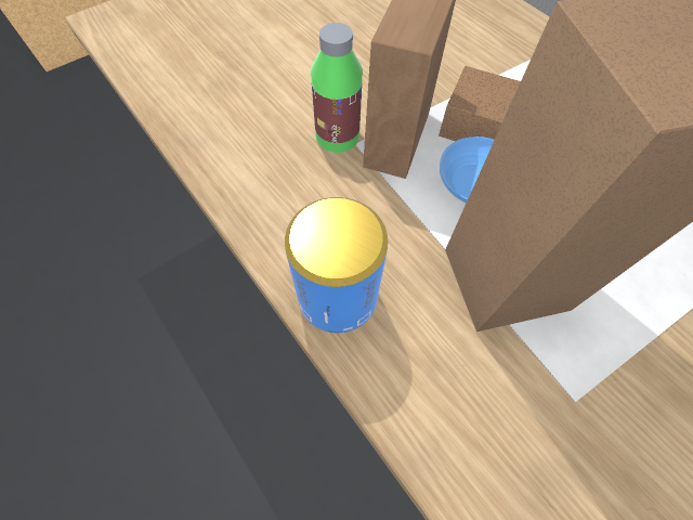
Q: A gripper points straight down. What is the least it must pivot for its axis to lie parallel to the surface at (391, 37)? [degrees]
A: 90 deg
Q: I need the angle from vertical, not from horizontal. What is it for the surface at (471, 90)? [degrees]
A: 90 deg
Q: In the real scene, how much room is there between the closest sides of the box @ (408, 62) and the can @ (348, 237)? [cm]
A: 12 cm
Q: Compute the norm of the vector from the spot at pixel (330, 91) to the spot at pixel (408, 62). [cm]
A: 9 cm
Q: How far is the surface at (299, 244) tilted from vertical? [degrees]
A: 90 deg
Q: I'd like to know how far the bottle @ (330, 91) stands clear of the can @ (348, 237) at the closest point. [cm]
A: 14 cm
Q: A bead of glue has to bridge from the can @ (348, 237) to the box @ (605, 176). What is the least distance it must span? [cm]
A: 8 cm
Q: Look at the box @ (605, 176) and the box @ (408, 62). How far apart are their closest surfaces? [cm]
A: 9 cm
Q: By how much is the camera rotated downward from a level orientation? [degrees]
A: 62 deg
